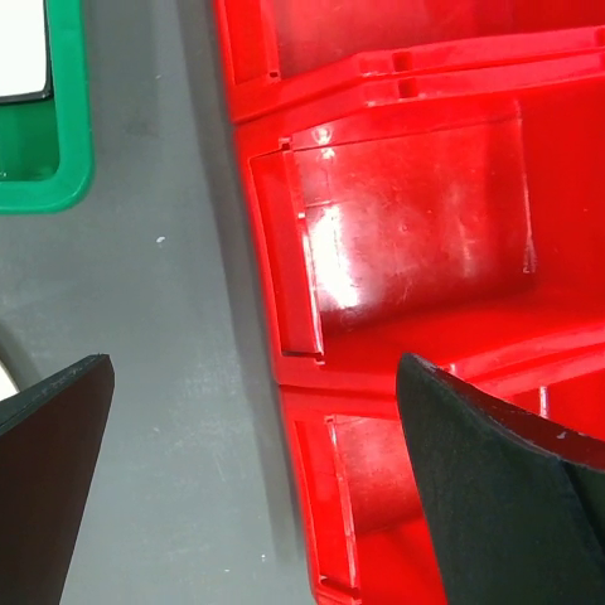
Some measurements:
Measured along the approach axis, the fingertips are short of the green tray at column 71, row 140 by 0.078 m.
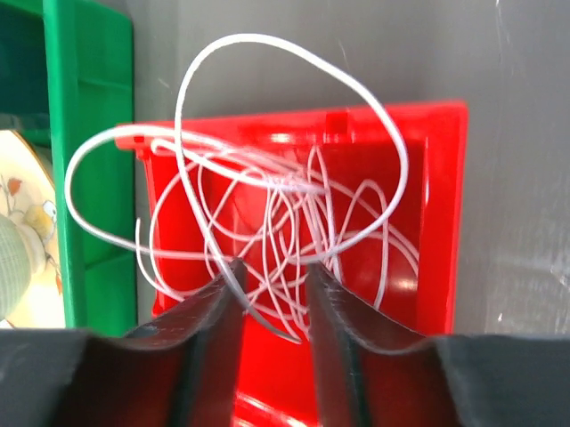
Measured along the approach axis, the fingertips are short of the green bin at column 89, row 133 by 0.102 m.
